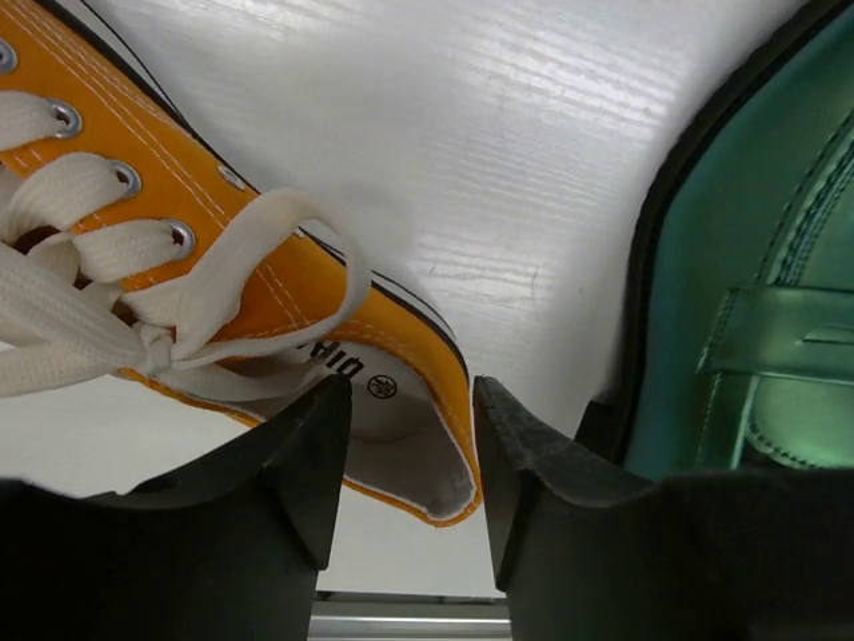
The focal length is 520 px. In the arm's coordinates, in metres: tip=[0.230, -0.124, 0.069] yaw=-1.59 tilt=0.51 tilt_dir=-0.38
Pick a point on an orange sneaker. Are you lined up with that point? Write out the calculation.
Orange sneaker: at (152, 273)
Spot straight below the gripper: (385, 307)
Error right in the picture ≈ -0.061 m
Error up in the picture ≈ 0.038 m
Picture right, in the arm's axes = (cos(yaw), sin(yaw)) = (cos(-1.59), sin(-1.59)) = (-0.019, -1.000)
Picture up, in the arm's axes = (-sin(yaw), cos(yaw)) = (1.000, -0.019)
Move = error right × picture right + error up × picture up = -0.061 × (-0.019, -1.000) + 0.038 × (1.000, -0.019) = (0.039, 0.060) m
Goal = tip + move = (0.230, -0.124) + (0.039, 0.060) = (0.269, -0.064) m
Distance to move = √(0.039² + 0.060²) = 0.072 m
Lined up (within 0.02 m)? 0.072 ≥ 0.02, so no
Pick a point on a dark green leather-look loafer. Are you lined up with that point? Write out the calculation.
Dark green leather-look loafer: at (739, 357)
Spot straight below the gripper: (385, 307)
Error right in the picture ≈ 0.109 m
Error up in the picture ≈ -0.002 m
Picture right, in the arm's axes = (cos(yaw), sin(yaw)) = (cos(-1.59), sin(-1.59)) = (-0.019, -1.000)
Picture up, in the arm's axes = (-sin(yaw), cos(yaw)) = (1.000, -0.019)
Move = error right × picture right + error up × picture up = 0.109 × (-0.019, -1.000) + (-0.002) × (1.000, -0.019) = (-0.004, -0.109) m
Goal = tip + move = (0.230, -0.124) + (-0.004, -0.109) = (0.226, -0.233) m
Distance to move = √((-0.004)² + (-0.109)²) = 0.109 m
Lined up (within 0.02 m)? 0.109 ≥ 0.02, so no
